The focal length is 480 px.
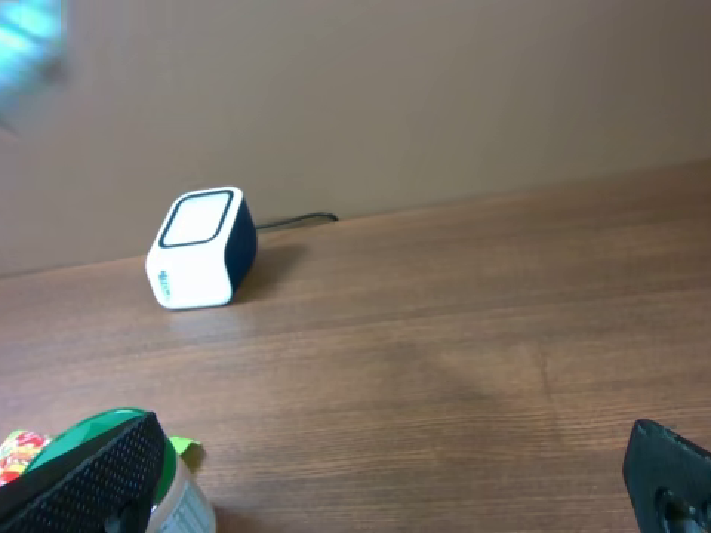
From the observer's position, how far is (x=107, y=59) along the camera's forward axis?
0.566m

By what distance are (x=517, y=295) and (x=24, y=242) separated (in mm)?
678

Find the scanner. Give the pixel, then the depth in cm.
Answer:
(202, 246), 49.9 cm

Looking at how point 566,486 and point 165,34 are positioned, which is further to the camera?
point 165,34

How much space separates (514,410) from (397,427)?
76 millimetres

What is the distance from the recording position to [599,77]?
20.12 inches

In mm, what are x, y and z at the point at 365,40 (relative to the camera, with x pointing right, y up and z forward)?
(12, 247, 523)

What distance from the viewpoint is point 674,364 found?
0.975 feet

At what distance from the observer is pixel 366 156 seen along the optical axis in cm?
58.9

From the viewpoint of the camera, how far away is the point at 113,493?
8.3 centimetres

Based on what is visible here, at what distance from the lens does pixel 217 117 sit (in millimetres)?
587

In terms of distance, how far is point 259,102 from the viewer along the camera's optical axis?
0.571 m

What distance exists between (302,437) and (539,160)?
1.407 ft

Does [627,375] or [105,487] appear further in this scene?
[627,375]

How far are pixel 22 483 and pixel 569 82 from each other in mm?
582

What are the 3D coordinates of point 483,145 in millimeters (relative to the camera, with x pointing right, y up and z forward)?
(154, 145, 565)

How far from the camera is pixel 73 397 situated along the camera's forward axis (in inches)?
17.04
